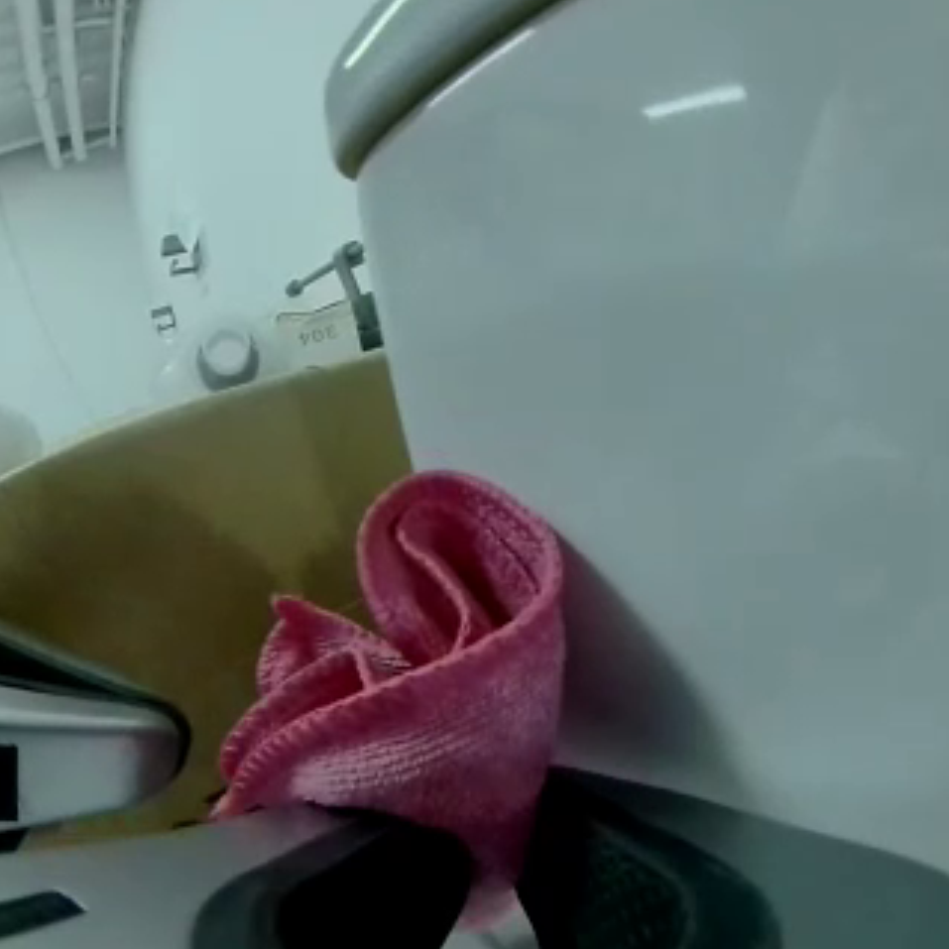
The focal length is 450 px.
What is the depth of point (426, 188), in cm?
6.7
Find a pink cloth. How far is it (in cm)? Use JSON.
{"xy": [429, 721], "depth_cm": 7.4}
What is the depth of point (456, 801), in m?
0.08
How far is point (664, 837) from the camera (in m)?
0.07
